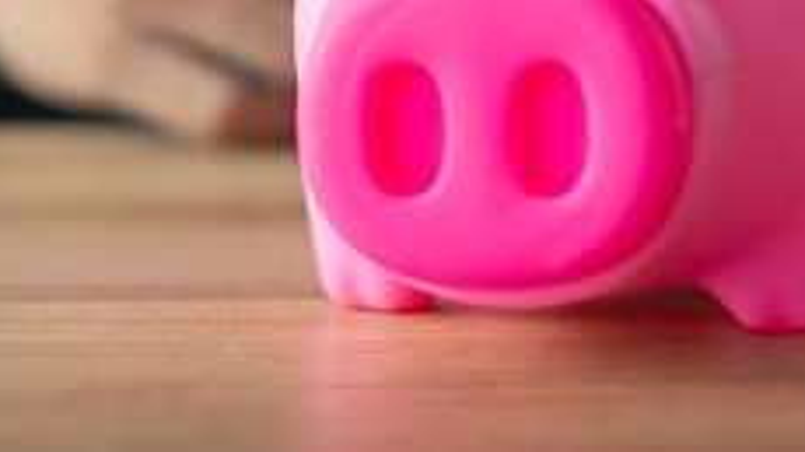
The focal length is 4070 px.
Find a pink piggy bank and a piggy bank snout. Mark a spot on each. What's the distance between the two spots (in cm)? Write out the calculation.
Pink piggy bank: pixel (593, 26), depth ≈ 68.8 cm
Piggy bank snout: pixel (495, 120), depth ≈ 69.7 cm
Difference across the image ≈ 2.3 cm
Depth difference = 69.7 − 68.8 = 0.9 cm
Straight-line distance = √(difference across the image² + depth difference²) = √(2.3² + 0.9²) = 2.5 cm
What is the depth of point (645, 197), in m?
0.693
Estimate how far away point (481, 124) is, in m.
0.696
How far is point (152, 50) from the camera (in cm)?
100.4
